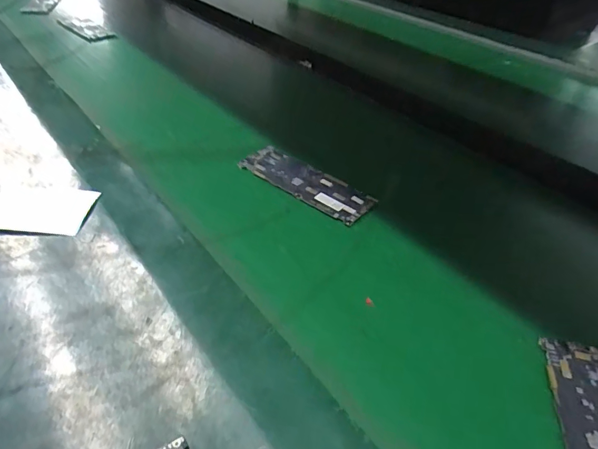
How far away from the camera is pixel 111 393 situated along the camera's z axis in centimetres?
26.8

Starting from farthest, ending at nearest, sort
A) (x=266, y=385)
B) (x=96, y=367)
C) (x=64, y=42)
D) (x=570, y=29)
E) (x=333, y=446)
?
(x=570, y=29), (x=64, y=42), (x=96, y=367), (x=266, y=385), (x=333, y=446)

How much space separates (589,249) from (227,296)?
309 mm

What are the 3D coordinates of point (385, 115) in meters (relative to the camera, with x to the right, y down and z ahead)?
(0.124, -0.156, 0.589)

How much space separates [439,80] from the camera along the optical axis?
2.392ft

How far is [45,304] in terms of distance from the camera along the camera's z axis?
28.0cm

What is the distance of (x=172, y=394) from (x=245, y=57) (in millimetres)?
596

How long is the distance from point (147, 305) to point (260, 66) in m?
0.525

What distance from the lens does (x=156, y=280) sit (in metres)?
0.262

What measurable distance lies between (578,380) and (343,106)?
18.44 inches

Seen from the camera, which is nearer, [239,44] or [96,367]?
[96,367]

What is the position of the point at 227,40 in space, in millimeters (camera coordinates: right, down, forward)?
(-122, -314, 701)

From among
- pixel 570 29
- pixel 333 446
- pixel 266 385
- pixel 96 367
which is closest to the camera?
pixel 333 446

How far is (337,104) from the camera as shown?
61.8cm

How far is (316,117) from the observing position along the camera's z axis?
661mm

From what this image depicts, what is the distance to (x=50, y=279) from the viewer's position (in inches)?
11.05

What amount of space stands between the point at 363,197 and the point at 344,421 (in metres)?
0.194

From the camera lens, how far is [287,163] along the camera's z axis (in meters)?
0.379

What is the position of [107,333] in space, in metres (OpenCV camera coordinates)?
(-0.130, 0.074, 0.274)

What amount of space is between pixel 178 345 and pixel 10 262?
5.37 inches

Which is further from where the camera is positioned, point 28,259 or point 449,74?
point 449,74

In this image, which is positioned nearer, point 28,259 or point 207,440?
point 207,440

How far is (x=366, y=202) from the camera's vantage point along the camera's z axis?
34.1 centimetres
